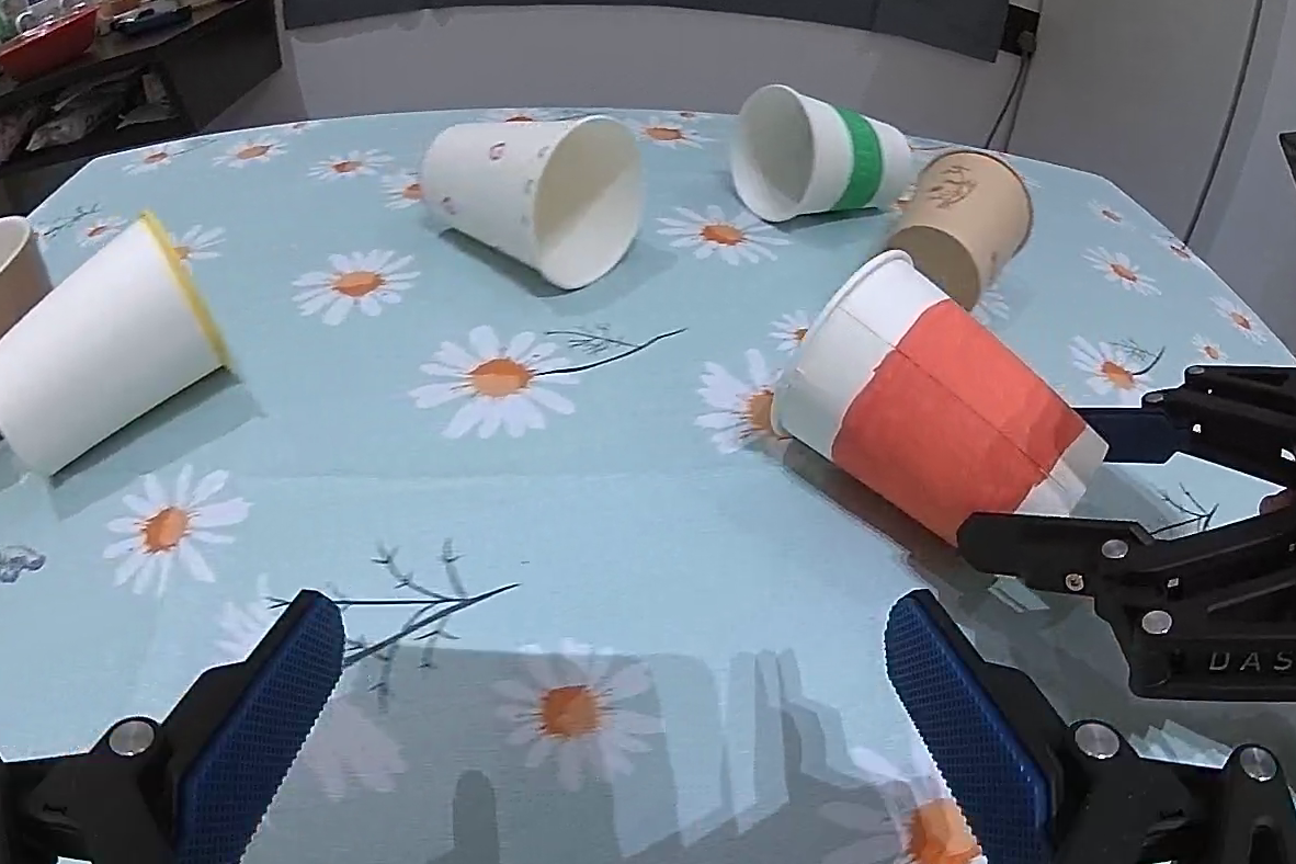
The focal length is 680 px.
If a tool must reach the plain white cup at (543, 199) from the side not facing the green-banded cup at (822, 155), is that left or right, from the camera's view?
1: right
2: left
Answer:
2
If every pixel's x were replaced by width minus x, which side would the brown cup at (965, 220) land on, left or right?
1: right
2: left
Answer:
2
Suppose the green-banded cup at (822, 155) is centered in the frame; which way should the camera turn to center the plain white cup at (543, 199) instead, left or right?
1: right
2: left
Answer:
2
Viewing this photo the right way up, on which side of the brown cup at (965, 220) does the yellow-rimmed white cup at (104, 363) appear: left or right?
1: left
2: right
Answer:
1
